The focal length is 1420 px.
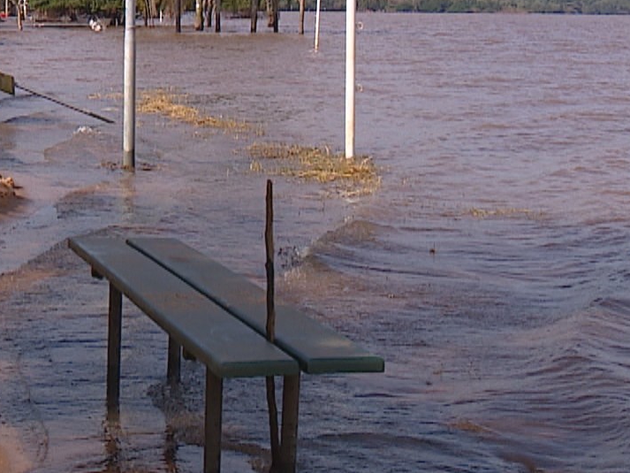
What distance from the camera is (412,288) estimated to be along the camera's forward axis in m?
10.1

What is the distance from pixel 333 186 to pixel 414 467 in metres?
9.81

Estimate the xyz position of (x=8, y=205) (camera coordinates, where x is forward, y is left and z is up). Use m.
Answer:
(12.30, 2.68, 0.27)

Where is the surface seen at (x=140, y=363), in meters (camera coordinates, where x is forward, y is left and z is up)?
(7.22, 0.89, -0.65)

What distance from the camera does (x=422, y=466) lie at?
5.98 meters

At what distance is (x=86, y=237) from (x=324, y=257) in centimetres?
430

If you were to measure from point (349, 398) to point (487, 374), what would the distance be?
1112mm

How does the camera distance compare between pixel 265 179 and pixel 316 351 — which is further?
pixel 265 179

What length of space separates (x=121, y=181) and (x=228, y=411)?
331 inches

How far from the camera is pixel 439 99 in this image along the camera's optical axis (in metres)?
33.0

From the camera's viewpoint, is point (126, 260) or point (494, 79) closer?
point (126, 260)

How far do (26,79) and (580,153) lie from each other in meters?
16.3

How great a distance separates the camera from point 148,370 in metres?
7.09

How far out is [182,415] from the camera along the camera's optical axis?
627 centimetres

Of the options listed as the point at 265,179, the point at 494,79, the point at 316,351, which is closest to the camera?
the point at 316,351

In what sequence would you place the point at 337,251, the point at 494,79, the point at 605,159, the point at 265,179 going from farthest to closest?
the point at 494,79 > the point at 605,159 > the point at 265,179 > the point at 337,251

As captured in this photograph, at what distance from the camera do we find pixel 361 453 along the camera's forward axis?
19.8 feet

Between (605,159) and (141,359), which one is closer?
(141,359)

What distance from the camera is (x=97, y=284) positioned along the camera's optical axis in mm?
9041

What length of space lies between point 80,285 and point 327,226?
13.4ft

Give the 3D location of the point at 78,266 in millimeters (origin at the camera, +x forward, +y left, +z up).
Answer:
(9526, 1599, -203)

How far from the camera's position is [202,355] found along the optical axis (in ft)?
15.2

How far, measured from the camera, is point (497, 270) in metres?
11.2
